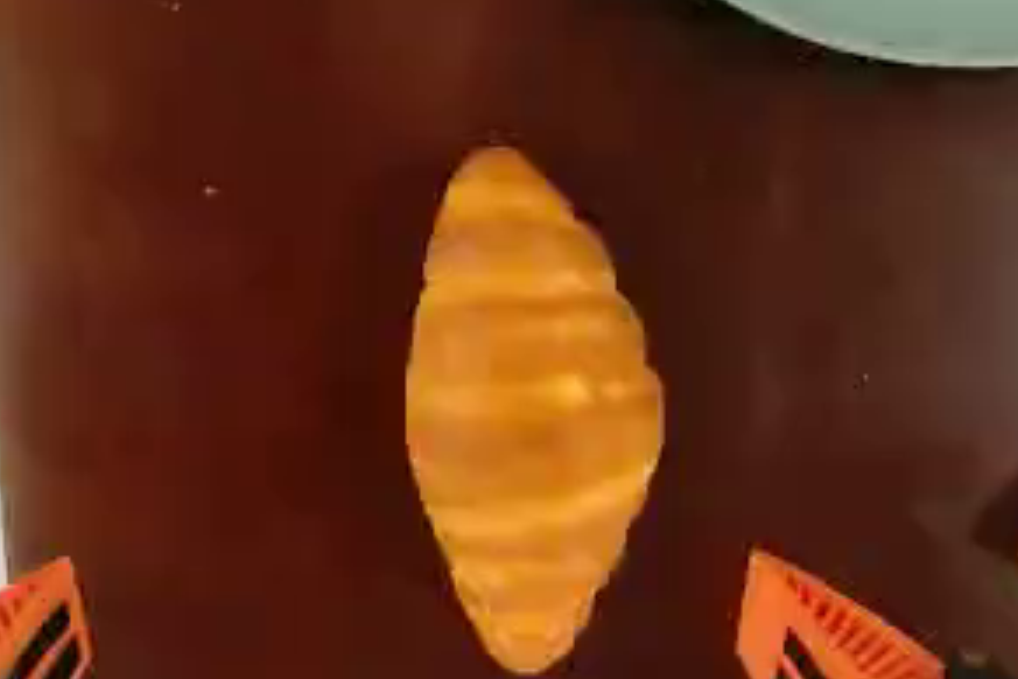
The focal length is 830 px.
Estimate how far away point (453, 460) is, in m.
0.208
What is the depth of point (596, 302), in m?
0.205
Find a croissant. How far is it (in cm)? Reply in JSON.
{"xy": [536, 400], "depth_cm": 19.9}
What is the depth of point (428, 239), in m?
0.235
